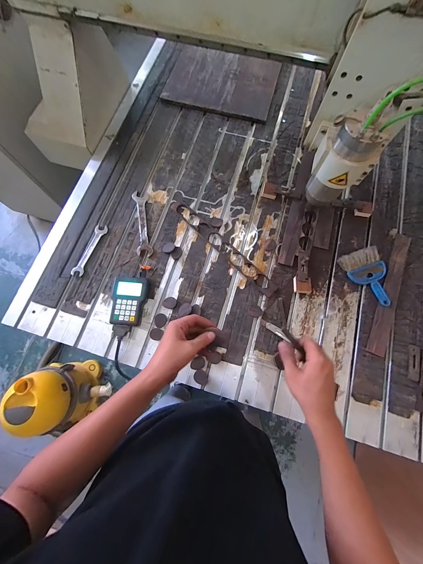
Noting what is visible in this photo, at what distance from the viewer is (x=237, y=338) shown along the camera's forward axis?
69.2 centimetres

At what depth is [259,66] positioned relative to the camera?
0.971 metres

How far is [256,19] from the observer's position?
1.765 feet

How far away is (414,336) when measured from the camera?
0.683 metres

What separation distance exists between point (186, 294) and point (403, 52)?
708 millimetres

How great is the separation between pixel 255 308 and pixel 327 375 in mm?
360

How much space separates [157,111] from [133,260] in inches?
26.21

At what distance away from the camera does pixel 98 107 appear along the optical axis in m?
0.846

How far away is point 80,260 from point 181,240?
337mm

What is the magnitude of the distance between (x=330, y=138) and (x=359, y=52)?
14.8cm

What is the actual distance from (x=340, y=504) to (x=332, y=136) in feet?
2.327

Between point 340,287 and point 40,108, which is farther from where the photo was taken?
point 40,108

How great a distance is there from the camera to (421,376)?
2.143 feet

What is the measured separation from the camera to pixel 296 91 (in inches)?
38.52

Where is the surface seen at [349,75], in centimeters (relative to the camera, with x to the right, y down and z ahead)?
(29.1, -43.5, 48.3)

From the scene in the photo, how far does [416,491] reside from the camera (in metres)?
0.946

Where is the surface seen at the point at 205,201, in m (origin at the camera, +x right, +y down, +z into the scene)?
(-0.021, -0.289, 0.826)

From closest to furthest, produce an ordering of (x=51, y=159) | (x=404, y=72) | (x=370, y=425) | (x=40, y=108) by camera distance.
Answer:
(x=404, y=72), (x=370, y=425), (x=40, y=108), (x=51, y=159)

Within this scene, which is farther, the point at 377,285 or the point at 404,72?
the point at 377,285

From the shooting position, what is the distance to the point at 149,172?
33.91 inches

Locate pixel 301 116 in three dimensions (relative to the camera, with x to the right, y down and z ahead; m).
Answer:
(0.368, -0.676, 0.933)

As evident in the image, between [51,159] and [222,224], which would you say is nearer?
[222,224]

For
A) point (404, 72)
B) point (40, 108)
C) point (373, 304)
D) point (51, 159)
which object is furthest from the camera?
point (51, 159)
